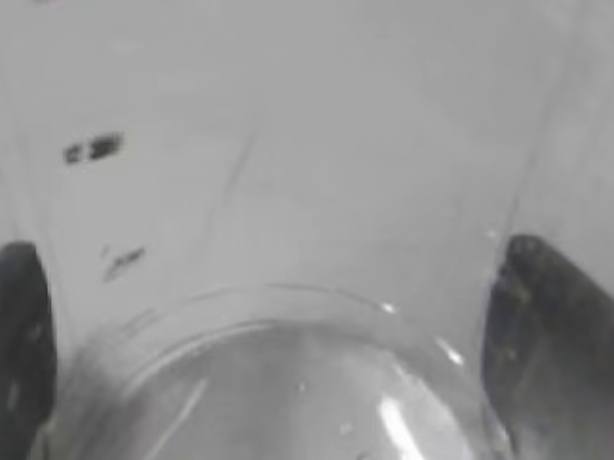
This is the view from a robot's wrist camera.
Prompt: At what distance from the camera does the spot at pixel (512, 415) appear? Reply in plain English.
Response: The camera sees the spot at pixel (512, 415) at a depth of 0.116 metres.

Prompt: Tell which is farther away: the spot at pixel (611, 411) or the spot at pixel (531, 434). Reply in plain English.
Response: Of the spot at pixel (611, 411) and the spot at pixel (531, 434), the camera is farther from the spot at pixel (531, 434).

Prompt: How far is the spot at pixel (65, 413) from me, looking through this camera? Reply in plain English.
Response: Relative to the camera, the spot at pixel (65, 413) sits at a depth of 0.129 metres.

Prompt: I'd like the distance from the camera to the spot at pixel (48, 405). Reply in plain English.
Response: In this image, the depth of the spot at pixel (48, 405) is roughly 0.119 metres.

